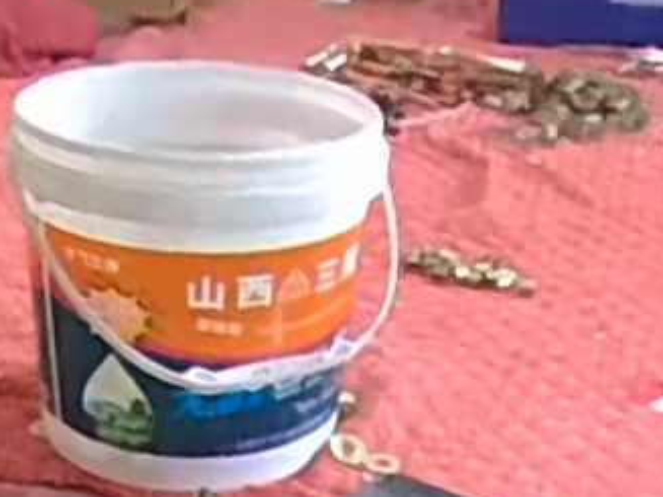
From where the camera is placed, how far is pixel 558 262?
1117mm

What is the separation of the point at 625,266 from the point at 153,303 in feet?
1.679

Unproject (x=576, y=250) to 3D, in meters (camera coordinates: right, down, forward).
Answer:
(0.208, 0.002, 1.148)

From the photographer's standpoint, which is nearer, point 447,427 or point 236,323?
point 236,323

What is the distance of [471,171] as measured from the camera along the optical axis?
54.30 inches

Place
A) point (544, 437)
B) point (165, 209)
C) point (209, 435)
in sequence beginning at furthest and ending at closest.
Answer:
point (544, 437), point (209, 435), point (165, 209)

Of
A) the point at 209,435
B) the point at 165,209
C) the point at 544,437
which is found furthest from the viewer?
the point at 544,437

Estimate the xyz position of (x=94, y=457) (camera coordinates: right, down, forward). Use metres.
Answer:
(-0.140, 0.124, 0.777)

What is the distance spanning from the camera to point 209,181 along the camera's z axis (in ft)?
2.238

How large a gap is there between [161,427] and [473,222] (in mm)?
514

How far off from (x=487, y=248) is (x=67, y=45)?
2.978 ft

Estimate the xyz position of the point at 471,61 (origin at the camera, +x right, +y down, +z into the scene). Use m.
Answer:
(0.170, -0.227, 1.648)

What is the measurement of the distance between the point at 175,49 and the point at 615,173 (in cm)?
96.4

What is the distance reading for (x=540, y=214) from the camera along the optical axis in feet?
4.042

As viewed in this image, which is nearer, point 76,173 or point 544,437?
point 76,173

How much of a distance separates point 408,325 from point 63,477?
0.298 meters

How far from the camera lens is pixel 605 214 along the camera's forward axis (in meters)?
1.203

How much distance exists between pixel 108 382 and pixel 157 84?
228 millimetres

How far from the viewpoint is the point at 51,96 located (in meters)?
0.793

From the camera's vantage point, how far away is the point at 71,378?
0.750m

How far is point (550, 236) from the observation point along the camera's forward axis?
1182 mm

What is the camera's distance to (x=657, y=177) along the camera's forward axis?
1.314 metres

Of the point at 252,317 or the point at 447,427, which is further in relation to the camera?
the point at 447,427
